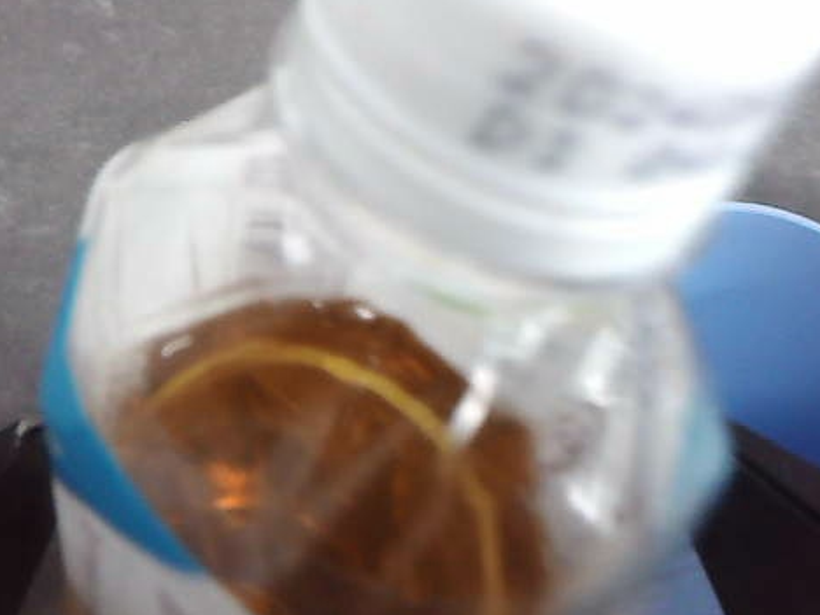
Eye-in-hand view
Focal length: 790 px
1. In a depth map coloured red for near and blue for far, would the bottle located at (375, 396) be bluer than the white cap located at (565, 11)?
no
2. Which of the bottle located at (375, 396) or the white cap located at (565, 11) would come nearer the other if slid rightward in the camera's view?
the bottle
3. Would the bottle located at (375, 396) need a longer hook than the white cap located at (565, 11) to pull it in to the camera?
no
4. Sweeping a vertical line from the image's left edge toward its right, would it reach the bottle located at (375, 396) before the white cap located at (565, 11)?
yes
